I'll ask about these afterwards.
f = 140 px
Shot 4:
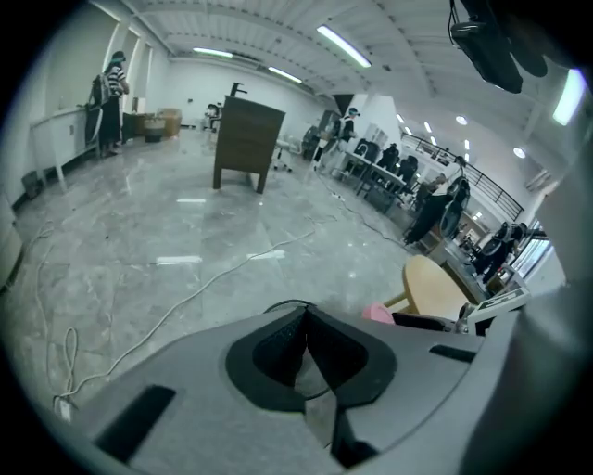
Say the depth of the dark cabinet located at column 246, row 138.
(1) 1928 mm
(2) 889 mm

(2)

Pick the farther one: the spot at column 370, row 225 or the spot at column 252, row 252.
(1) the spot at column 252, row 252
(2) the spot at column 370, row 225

(2)

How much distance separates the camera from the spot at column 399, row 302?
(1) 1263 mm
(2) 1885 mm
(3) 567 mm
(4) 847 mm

(4)

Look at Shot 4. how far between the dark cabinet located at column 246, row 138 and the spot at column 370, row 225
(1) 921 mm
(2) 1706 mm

(2)

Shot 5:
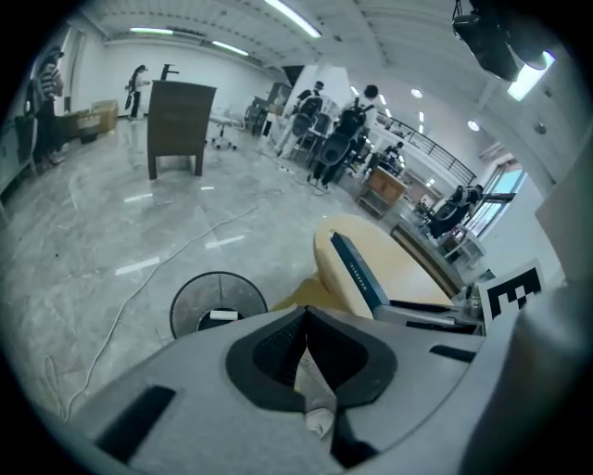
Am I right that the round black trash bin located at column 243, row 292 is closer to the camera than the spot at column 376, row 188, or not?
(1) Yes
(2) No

(1)

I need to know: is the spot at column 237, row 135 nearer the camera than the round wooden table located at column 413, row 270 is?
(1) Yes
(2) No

(2)

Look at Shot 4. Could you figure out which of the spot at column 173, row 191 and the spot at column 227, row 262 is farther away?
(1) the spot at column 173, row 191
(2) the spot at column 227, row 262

(1)

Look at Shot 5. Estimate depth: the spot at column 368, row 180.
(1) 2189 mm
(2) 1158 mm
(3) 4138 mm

(1)

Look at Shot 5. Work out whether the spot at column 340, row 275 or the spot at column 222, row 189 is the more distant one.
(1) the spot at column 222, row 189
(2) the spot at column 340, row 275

(1)

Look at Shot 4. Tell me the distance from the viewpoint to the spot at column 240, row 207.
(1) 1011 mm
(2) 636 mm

(1)

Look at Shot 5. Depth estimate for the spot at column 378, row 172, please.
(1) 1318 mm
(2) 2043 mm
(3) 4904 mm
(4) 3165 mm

(2)

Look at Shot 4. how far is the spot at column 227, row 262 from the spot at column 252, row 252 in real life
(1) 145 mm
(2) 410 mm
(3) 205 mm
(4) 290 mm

(1)

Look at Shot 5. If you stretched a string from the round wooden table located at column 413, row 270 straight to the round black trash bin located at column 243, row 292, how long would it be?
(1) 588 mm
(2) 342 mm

(1)

